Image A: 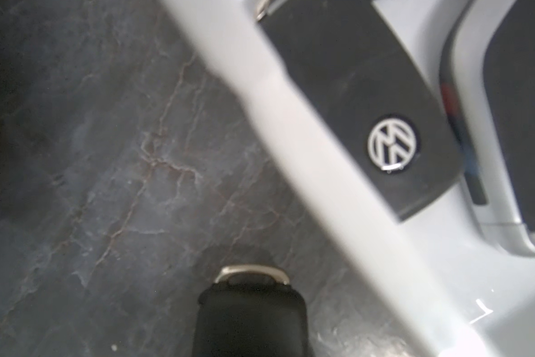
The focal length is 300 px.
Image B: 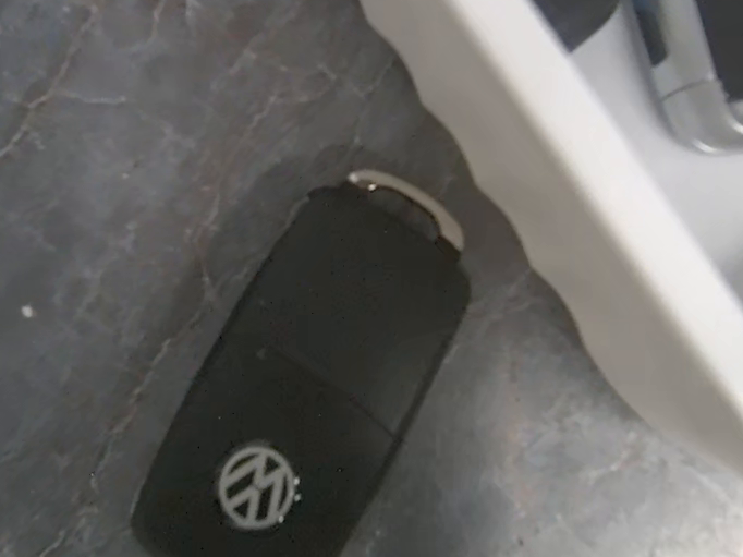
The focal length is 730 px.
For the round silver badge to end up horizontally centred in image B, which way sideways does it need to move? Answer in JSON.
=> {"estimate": "right"}
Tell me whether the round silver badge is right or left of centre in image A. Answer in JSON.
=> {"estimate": "right"}
